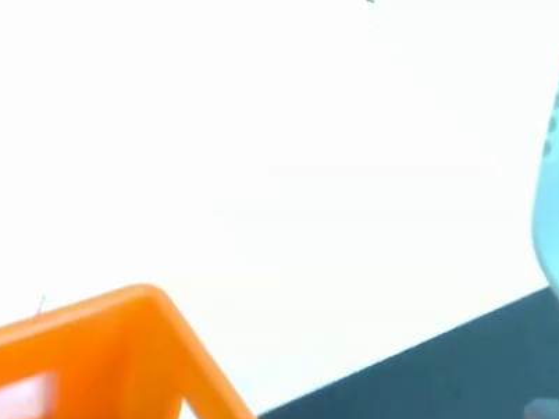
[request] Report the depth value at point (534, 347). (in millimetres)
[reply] 565 mm.
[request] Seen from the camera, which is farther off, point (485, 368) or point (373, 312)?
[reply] Point (485, 368).
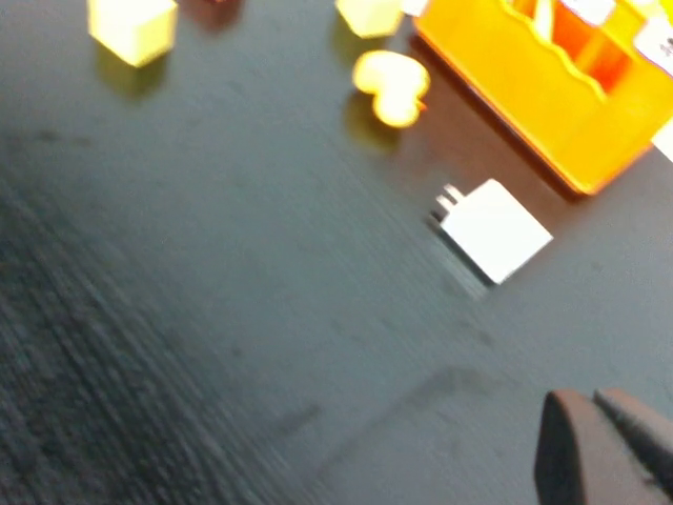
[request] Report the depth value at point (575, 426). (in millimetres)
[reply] 99 mm.
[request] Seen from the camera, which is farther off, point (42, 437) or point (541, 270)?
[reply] Point (541, 270).
